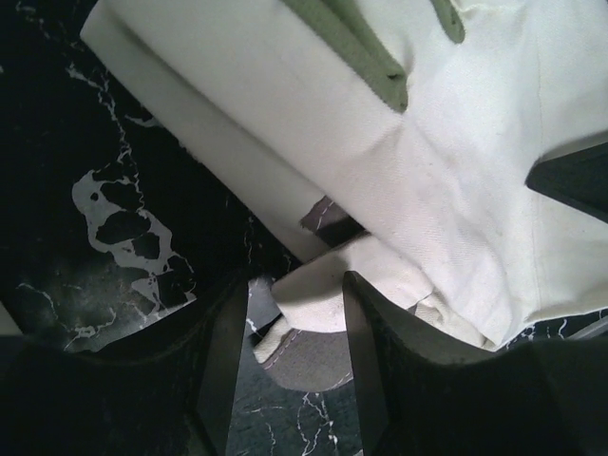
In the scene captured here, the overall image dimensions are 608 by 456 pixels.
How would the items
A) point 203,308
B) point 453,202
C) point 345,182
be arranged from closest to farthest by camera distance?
point 203,308 → point 345,182 → point 453,202

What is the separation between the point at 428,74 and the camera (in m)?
0.123

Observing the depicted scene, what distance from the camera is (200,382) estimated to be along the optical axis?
0.270ft

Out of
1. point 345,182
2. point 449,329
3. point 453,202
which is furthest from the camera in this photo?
point 449,329

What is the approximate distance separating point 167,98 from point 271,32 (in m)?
0.037

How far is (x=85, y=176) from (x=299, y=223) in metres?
0.073

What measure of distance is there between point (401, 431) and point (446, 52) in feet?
0.379

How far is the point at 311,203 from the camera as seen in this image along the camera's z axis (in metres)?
0.134

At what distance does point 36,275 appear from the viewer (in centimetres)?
12.5

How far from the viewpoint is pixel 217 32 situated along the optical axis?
0.098 meters

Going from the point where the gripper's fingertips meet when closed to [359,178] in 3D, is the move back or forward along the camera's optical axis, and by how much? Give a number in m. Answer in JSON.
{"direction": "back", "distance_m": 0.028}

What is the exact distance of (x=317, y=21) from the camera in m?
0.101

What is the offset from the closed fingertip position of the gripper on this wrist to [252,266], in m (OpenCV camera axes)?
(-0.017, -0.004, 0.003)

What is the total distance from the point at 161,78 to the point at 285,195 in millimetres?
53

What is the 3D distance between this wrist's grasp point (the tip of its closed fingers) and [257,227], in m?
0.025

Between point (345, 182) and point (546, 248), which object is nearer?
point (345, 182)

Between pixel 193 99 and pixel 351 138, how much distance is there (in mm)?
50

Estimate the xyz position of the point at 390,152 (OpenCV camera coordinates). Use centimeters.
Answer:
(3.0, -2.6, 12.0)

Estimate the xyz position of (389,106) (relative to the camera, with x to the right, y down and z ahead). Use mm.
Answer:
(28, -38, 114)

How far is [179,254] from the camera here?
0.458ft

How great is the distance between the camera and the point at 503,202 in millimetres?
169

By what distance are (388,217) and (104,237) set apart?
0.099 metres

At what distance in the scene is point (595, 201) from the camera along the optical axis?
16.0 centimetres

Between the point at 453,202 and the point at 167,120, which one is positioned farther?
the point at 453,202

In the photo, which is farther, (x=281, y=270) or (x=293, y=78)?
(x=281, y=270)

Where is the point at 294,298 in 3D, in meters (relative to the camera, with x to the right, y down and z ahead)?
(-0.001, 0.026, 0.147)

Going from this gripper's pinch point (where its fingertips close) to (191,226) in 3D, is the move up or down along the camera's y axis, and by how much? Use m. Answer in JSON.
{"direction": "up", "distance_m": 0.020}
